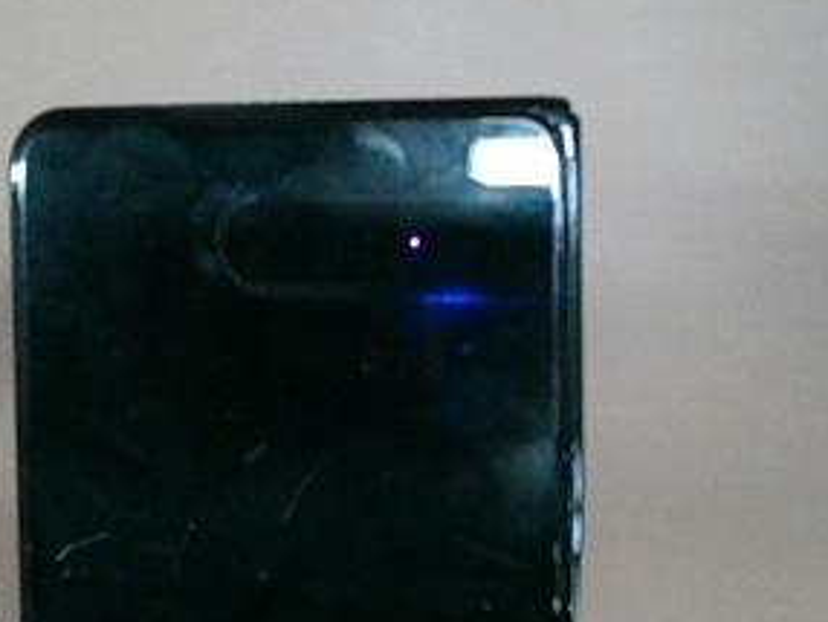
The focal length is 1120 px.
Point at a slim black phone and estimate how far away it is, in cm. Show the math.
Pixel: (302, 415)
Edge pixels: (22, 533), (581, 527)
Apparent size = √((581 - 22)² + (533 - 527)²) = 559 px
Physical size ≈ 7.2 cm
Depth = focal length · physical size / apparent size = 1120 · 7.2 / 559 = 14.4 cm
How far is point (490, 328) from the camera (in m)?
0.14
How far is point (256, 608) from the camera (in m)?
0.14
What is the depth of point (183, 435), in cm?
14.3
